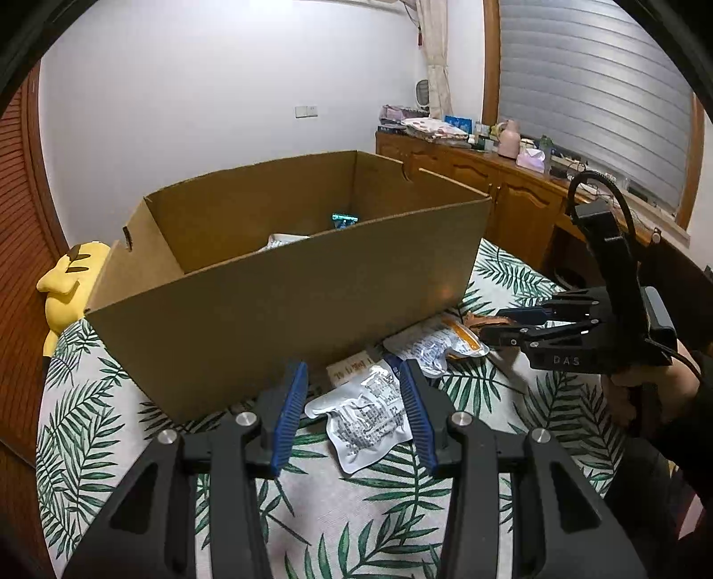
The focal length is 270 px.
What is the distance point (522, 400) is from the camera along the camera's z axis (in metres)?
0.19

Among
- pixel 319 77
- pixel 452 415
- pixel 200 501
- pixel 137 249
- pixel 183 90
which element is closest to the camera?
pixel 452 415

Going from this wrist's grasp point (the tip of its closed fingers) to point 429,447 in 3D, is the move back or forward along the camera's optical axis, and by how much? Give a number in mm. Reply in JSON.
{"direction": "back", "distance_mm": 59}

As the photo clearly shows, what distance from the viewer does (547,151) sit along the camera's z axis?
44.04 inches

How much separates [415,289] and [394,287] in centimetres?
2.6

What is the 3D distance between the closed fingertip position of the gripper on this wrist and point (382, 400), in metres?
0.06

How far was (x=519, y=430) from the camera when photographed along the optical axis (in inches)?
6.69

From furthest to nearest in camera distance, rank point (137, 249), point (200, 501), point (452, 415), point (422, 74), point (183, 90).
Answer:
point (422, 74) > point (183, 90) > point (137, 249) > point (200, 501) > point (452, 415)

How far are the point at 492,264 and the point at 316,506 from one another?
0.36 m

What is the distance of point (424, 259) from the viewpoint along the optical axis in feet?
0.66

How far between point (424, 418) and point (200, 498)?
0.17m

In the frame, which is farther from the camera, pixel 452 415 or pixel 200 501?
pixel 200 501

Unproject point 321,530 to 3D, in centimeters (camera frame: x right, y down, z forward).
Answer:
(-2.0, 14.4, 12.1)

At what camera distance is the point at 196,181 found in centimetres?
27.3

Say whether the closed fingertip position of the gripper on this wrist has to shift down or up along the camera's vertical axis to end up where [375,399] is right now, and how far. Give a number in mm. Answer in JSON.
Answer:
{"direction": "down", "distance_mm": 36}

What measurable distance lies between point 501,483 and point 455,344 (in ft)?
0.41

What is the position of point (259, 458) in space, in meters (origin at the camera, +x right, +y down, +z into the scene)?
(-0.027, 0.046, 0.064)

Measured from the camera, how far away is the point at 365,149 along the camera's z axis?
2046 mm

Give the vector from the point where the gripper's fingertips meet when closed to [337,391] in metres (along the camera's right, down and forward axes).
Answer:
(-0.012, 0.032, 0.054)

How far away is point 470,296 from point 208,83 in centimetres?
192.0

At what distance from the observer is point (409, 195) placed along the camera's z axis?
0.984 ft

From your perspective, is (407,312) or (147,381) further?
(407,312)

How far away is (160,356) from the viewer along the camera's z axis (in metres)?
0.13

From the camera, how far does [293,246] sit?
0.14 meters

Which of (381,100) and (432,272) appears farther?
(381,100)

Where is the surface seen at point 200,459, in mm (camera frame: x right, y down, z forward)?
(-46, 49, 62)

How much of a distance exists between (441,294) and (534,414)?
0.470 feet
